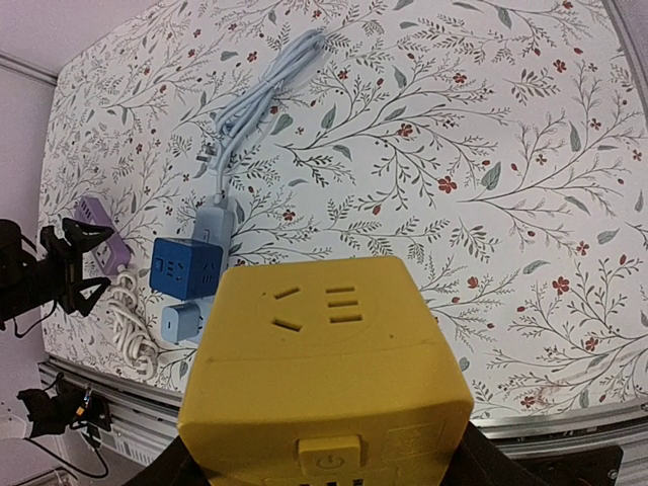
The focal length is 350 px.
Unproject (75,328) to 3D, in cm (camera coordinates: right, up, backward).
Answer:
(-49.1, -17.2, -54.1)

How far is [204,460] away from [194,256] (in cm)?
30.6

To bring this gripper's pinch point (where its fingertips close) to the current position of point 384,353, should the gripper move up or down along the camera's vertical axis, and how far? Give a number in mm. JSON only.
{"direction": "up", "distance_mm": 29}

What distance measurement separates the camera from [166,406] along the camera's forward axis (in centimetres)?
46.4

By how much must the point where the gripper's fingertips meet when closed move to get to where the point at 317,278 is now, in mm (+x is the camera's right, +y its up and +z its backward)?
(-4, 42, -3)

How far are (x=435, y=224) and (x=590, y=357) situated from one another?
9.13 inches

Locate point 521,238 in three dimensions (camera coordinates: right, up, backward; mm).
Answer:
(201, 3, -315)

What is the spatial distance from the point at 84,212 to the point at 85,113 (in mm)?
239

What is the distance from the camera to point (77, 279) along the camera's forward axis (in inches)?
14.91

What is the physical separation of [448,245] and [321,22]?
0.328 metres

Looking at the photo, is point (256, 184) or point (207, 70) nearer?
point (256, 184)

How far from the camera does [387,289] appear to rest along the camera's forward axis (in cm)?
9.0

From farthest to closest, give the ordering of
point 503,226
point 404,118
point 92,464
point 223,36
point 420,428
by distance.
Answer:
point 92,464 > point 223,36 > point 404,118 > point 503,226 > point 420,428

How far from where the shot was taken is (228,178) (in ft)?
1.407

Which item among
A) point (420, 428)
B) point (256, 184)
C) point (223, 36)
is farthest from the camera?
point (223, 36)

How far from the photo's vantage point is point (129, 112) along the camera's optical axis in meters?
0.509

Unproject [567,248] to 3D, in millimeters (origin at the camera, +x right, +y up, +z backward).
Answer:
(250, -8, -298)

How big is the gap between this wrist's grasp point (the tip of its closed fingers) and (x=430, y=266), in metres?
0.275

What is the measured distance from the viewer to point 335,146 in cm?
38.4

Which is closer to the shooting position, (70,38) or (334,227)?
(334,227)

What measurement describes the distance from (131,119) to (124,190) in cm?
12.6

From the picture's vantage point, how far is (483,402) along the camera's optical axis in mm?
317

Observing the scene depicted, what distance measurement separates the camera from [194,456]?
0.199ft

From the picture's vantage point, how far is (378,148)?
0.368 metres

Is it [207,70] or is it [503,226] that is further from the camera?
[207,70]

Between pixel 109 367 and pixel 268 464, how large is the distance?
23.69 inches

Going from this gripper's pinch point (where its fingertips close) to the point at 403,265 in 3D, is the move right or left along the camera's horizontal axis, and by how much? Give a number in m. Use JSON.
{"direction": "right", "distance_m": 0.022}
